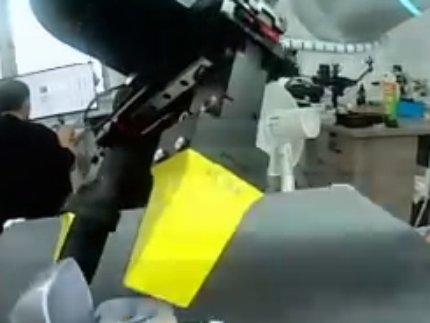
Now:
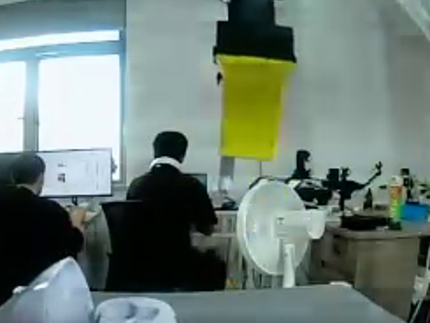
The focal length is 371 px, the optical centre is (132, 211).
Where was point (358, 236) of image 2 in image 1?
[355, 133]
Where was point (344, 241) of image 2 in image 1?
[341, 138]
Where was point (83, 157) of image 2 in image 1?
[64, 74]
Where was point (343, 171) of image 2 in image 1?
[333, 67]
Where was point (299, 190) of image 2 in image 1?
[289, 88]
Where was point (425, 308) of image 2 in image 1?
[427, 207]
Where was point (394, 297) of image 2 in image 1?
[394, 196]
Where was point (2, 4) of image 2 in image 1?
out of view
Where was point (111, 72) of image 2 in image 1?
out of view
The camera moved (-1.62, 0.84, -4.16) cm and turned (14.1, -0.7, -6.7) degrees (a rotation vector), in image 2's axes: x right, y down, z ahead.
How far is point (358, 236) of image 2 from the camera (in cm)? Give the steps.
Same point in image 1: (355, 133)
Lens distortion: too large to triangulate
Depth by eye ≈ 134.5 cm
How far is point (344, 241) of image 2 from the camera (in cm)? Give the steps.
Same point in image 1: (341, 138)
Lens distortion: too large to triangulate
Depth by eye ≈ 146.7 cm
